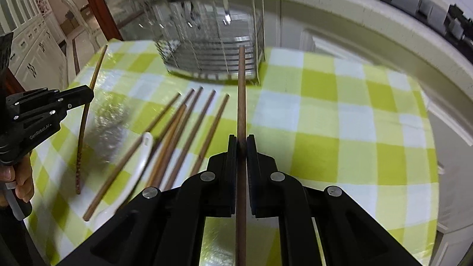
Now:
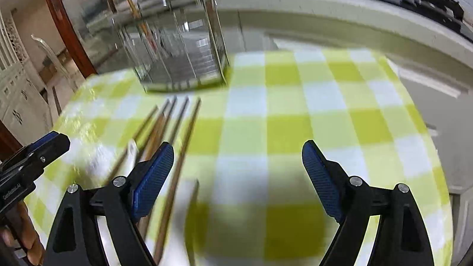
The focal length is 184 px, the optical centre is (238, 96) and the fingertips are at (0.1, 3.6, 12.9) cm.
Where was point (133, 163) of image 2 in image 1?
[147, 155]
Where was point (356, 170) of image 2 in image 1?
[368, 208]
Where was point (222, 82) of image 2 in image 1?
[256, 80]
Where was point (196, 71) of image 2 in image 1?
[229, 63]
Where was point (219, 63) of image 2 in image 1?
[256, 60]
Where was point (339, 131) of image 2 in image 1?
[363, 164]
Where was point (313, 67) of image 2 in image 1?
[351, 82]
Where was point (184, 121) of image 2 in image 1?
[208, 118]
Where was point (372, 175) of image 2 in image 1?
[379, 215]
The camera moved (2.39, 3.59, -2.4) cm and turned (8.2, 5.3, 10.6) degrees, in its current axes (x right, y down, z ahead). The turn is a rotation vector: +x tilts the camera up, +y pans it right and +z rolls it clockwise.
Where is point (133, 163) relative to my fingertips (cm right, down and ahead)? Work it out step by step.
In image 1: (147, 155)
Lens distortion: significant, but it mostly cancels in the depth
Corrected for the turn = (147, 155) rotated by (-8.2, -5.3, -10.6) degrees = (134, 209)
Shift in y = 209 - 163 = 46 px
Pixels from centre = 209 - 96 = 113 px
Depth = (focal length * move down - pixels from centre * move ahead) / shift = (184 * 3.59 - 113 * (-2.4)) / 46 = (660.56 - (-271.2)) / 46 = 931.76 / 46 = 20.3 cm
Right of the camera: about -14.0 cm
Down from the camera: about 9.0 cm
From the fingertips = (right, down, depth) - fingertips = (-14.0, 9.0, 20.3) - (0.1, 3.6, 12.9) = (-14.1, 5.4, 7.4) cm
Between the fingers? no
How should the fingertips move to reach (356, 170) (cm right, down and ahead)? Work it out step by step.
In image 1: (368, 208)
Lens distortion: too large to triangulate
Estimated depth: about 15.9 cm
Right of the camera: about 12.9 cm
Down from the camera: about 8.1 cm
From the fingertips = (right, down, depth) - fingertips = (12.9, 8.1, 15.9) - (0.1, 3.6, 12.9) = (12.8, 4.5, 3.0) cm
Between the fingers? no
